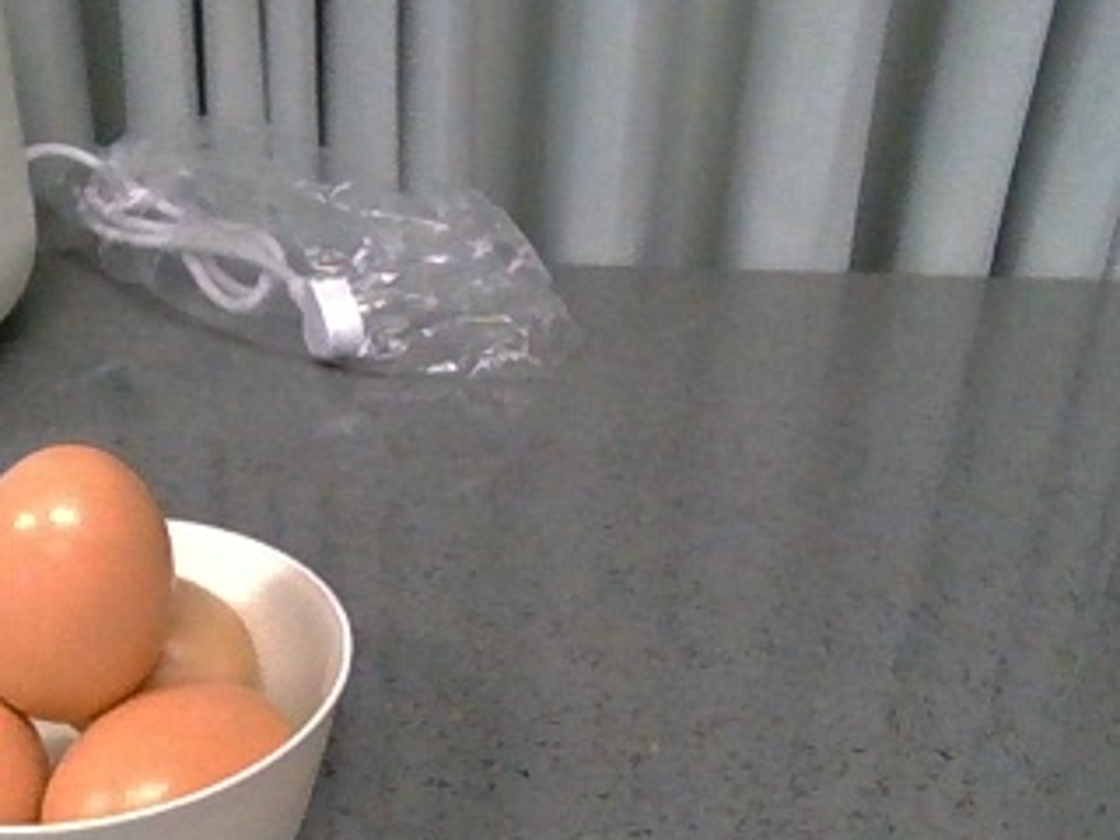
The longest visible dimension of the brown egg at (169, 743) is 4.7 cm.
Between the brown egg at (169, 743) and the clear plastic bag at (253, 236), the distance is 37.3 cm.
